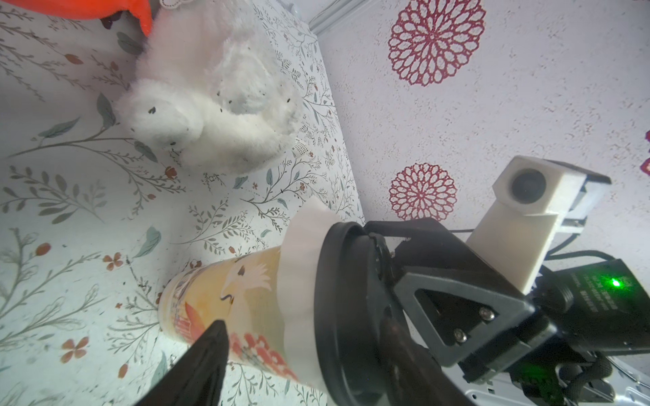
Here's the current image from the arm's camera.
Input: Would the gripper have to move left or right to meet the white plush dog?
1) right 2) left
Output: 2)
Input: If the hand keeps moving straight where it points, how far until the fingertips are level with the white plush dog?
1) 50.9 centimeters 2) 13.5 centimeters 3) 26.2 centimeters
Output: 2)
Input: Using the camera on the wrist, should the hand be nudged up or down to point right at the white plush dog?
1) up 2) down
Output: 1)
